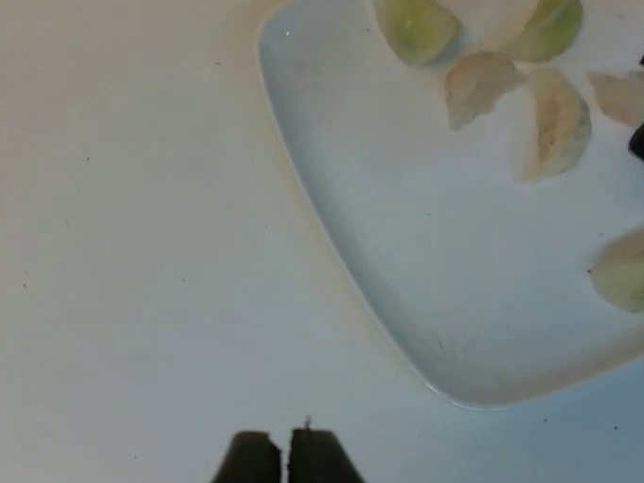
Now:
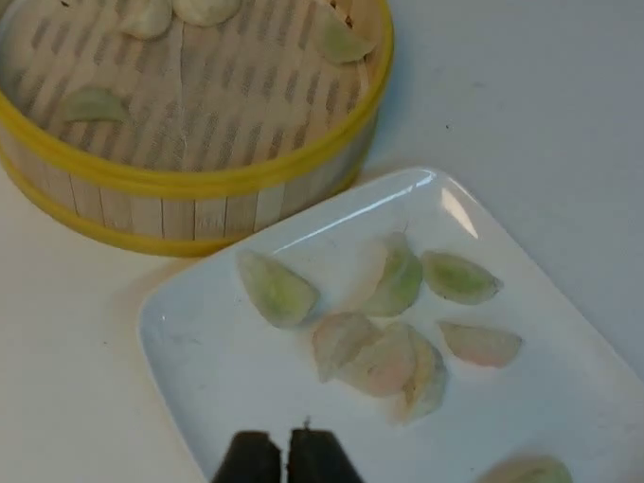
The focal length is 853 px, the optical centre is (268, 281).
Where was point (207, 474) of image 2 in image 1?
[320, 210]
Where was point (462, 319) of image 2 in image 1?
[617, 73]
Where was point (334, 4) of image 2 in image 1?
out of view
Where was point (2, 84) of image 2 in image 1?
out of view
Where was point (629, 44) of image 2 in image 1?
out of view
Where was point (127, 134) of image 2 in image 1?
out of view
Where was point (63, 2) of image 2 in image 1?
out of view
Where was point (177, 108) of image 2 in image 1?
out of view
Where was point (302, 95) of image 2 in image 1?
out of view
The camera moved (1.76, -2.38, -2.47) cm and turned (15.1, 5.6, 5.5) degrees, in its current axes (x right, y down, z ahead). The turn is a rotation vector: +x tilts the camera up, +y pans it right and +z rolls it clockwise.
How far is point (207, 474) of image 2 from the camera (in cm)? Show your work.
In image 1: (320, 210)
Lens distortion: small
Without the rotation = (320, 210) rotated by (-15.1, -5.6, -5.5) degrees = (240, 436)
Parallax in y = 436 − 474 = -38 px
Pixels from centre = 436 − 281 = 155 px
Depth = (focal length × move down − pixels from centre × move ahead) / parallax = (853 × (-2.38) − 155 × (-2.47)) / (-38) = (-2030.14 − (-382.85)) / (-38) = -1647.29 / (-38) = 43.3 cm
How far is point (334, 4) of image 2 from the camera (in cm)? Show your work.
In image 1: out of view, so can't triangulate
Depth ≈ 58.9 cm
